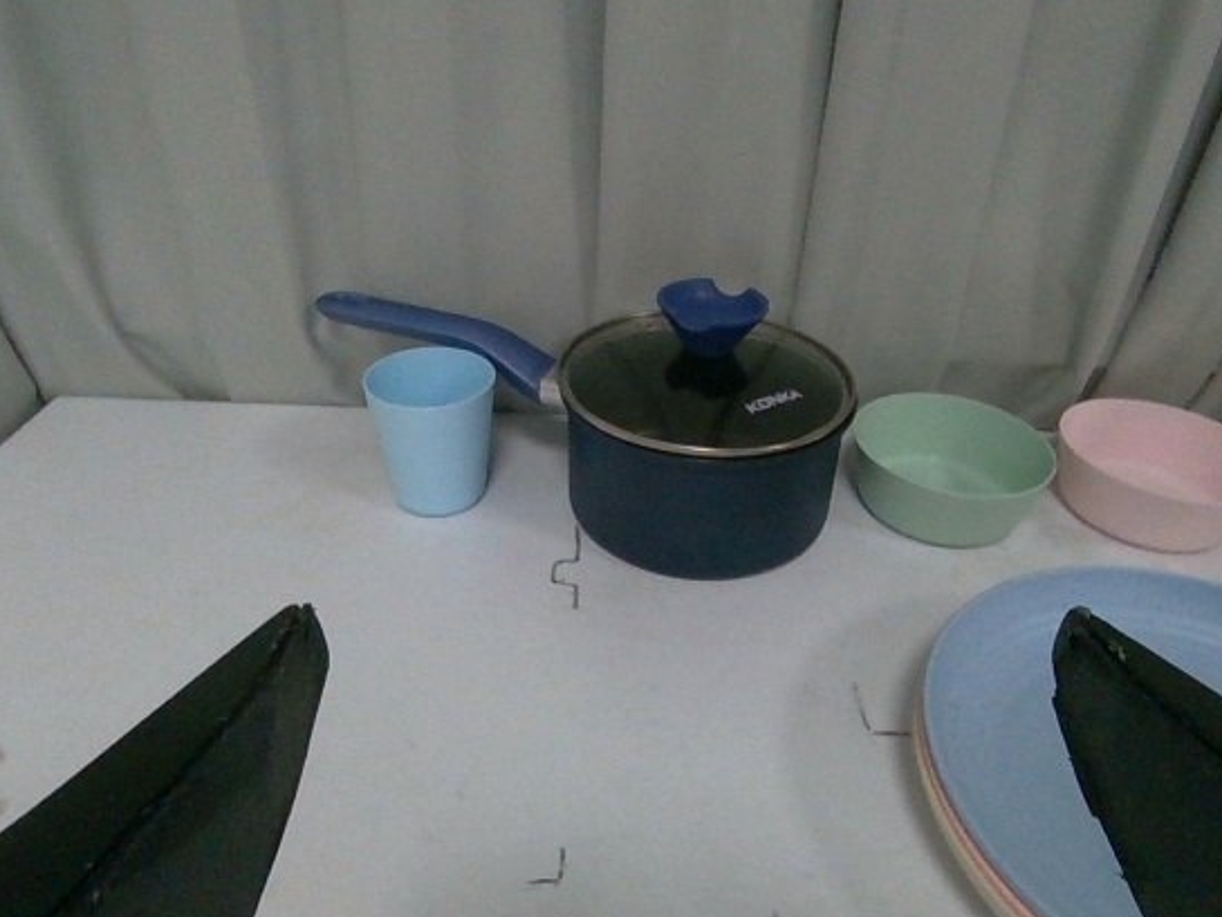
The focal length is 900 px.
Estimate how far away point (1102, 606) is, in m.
0.447
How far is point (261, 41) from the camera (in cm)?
49.6
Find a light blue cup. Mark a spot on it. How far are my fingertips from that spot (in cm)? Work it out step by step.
Where the fingertips would meet: at (667, 614), depth ~ 10.2 cm
Light blue cup: at (427, 469), depth ~ 52.5 cm
Ahead = object depth - fingertip depth = 52.5 - 10.2 = 42.3 cm
Right of the fingertips ~ -10.4 cm
Down from the fingertips ~ 0.4 cm
Straight-line distance = sqrt(ahead**2 + right**2 + down**2) = sqrt(42.3**2 + (-10.4)**2 + 0.4**2) = 43.6 cm
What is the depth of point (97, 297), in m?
0.599
